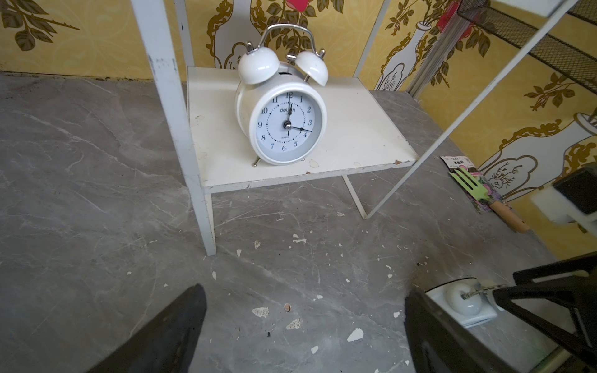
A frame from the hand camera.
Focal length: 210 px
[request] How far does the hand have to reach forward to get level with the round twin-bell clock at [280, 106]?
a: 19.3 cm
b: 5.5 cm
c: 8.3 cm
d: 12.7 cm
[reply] d
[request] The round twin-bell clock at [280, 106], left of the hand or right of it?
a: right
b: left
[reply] b
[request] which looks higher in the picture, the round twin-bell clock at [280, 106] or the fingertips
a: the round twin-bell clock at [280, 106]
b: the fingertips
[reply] a
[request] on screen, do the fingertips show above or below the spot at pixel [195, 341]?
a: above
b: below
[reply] a
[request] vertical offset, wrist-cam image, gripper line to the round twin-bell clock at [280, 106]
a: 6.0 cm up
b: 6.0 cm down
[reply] a
